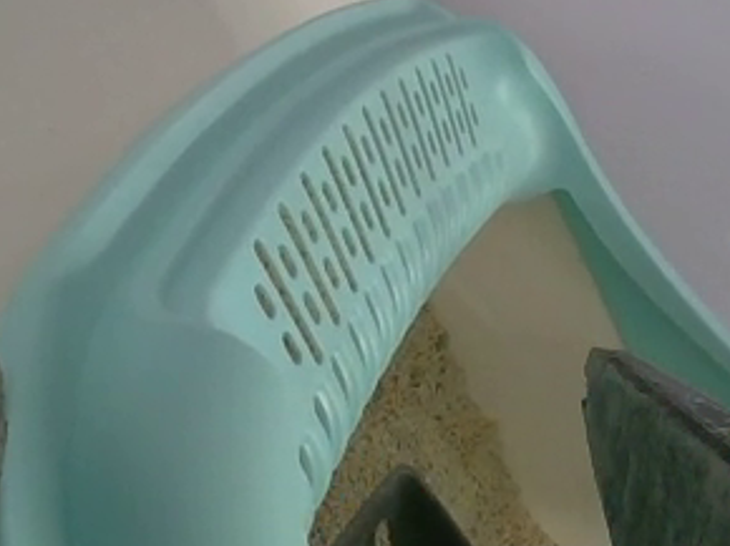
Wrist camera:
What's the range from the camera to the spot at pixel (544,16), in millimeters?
Close to 625 mm.
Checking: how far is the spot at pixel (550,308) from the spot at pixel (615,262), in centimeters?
Approximately 3.7 cm.
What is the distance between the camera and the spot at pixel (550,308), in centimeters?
Roughly 41.5 cm.
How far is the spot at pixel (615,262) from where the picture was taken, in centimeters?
Around 39.2 cm.
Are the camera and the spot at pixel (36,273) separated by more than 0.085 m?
Yes.
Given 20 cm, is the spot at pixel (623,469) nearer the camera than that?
Yes.
